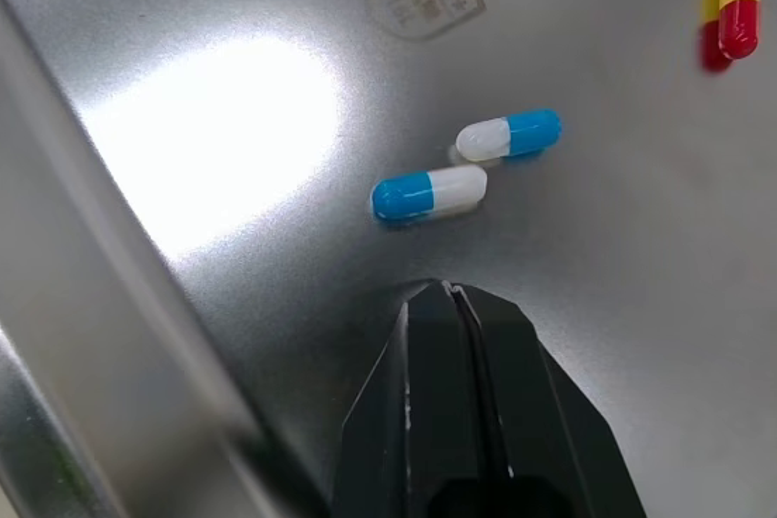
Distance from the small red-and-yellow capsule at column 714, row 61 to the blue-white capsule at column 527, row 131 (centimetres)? 5.5 cm
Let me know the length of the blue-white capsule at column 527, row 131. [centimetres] 2.1 cm
